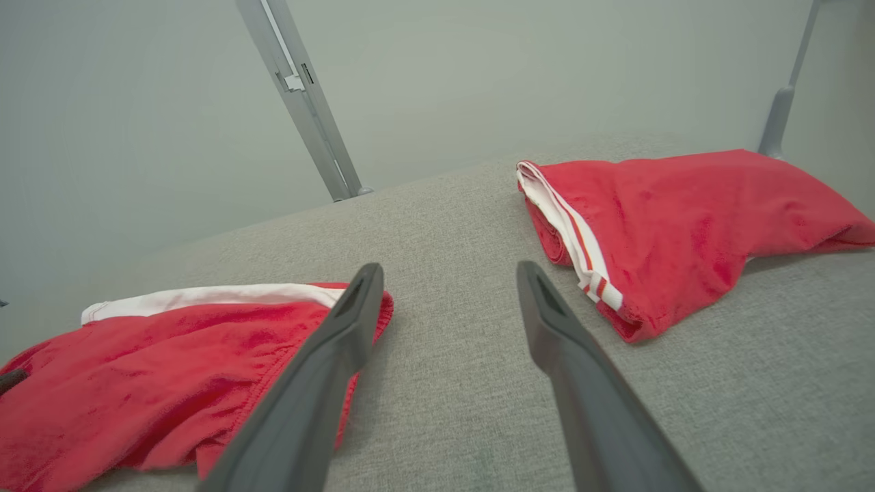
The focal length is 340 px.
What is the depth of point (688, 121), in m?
0.70
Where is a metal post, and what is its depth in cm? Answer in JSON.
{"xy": [301, 96], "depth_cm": 59.3}
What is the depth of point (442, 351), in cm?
21.1
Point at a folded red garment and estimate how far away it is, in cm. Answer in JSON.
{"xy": [683, 219], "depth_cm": 22.7}
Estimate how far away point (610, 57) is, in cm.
60.9
